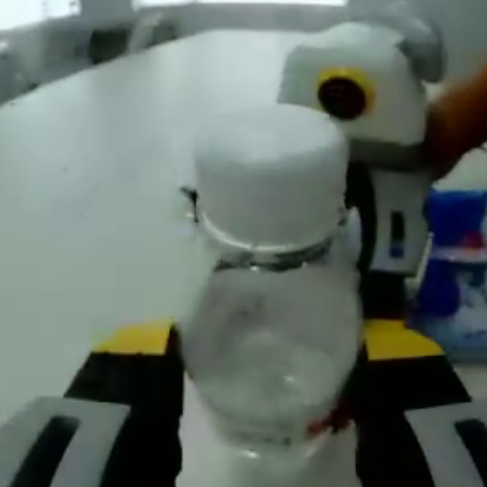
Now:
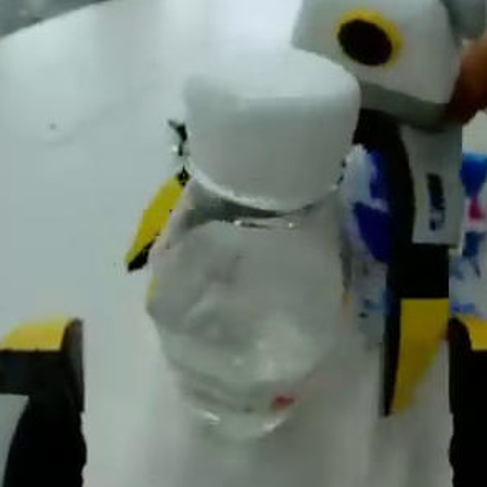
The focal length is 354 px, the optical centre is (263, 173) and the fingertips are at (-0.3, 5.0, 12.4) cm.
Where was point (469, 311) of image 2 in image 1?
[480, 337]
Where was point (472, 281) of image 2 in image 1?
[482, 308]
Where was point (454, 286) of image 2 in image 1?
[465, 315]
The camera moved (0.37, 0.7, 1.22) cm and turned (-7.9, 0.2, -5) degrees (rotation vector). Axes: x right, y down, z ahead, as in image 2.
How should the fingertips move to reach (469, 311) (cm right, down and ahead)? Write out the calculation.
In image 1: (480, 337)
Lens distortion: too large to triangulate
Estimated depth ~ 20.3 cm
Right of the camera ~ 14.4 cm
Down from the camera ~ 9.7 cm
Offset = (right, down, depth) - fingertips = (14.4, 9.7, 20.3) - (-0.3, 5.0, 12.4) = (14.7, 4.7, 7.9) cm
Between the fingers? no
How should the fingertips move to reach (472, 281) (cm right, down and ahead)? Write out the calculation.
In image 1: (482, 308)
Lens distortion: too large to triangulate
Estimated depth ~ 22.8 cm
Right of the camera ~ 16.1 cm
Down from the camera ~ 8.3 cm
Offset = (right, down, depth) - fingertips = (16.1, 8.3, 22.8) - (-0.3, 5.0, 12.4) = (16.4, 3.3, 10.4) cm
Between the fingers? no
